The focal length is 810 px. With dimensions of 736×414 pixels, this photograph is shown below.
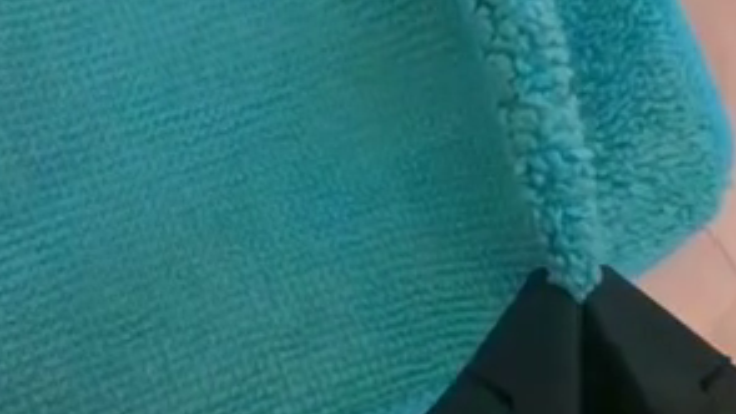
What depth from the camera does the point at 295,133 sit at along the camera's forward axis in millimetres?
135

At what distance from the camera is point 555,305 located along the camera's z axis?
0.090m

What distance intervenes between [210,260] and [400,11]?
0.051 m

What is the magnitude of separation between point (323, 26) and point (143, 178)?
3.7cm

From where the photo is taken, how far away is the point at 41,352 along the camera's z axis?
0.123 m

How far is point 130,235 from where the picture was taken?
5.04 inches

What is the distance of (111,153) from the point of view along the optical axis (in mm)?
128

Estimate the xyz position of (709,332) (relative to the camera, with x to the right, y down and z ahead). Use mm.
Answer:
(69, 25, 157)

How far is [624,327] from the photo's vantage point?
8.3 cm

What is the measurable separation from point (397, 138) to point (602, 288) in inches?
2.04

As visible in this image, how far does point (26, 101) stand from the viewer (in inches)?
4.93

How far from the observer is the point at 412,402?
0.428ft

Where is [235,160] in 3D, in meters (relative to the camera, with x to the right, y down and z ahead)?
(-0.020, -0.007, 0.132)

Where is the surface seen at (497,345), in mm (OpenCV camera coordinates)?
(13, 14, 80)

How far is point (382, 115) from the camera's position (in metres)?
0.137
